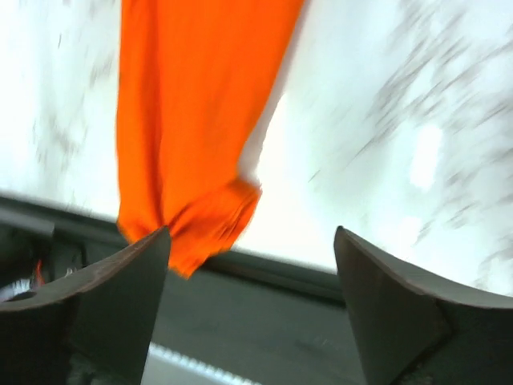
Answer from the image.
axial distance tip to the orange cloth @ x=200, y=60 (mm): 157
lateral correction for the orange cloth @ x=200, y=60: left
